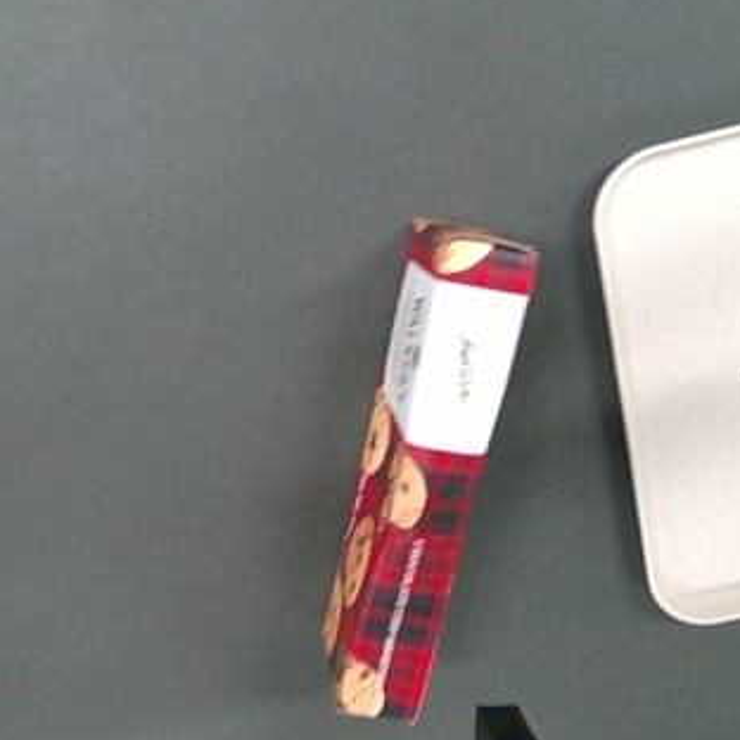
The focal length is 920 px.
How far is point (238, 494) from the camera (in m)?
0.509
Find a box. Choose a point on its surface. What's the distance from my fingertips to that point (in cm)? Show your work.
Where the fingertips would meet: at (199, 710), depth ~ 16.3 cm
Box: at (468, 278), depth ~ 38.8 cm
Ahead = object depth - fingertip depth = 38.8 - 16.3 = 22.5 cm
Right of the fingertips ~ 9.7 cm
Down from the fingertips ~ -11.0 cm
Straight-line distance = sqrt(ahead**2 + right**2 + down**2) = sqrt(22.5**2 + 9.7**2 + (-11.0)**2) = 26.9 cm
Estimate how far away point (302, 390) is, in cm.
49.0
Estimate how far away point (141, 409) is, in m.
0.495
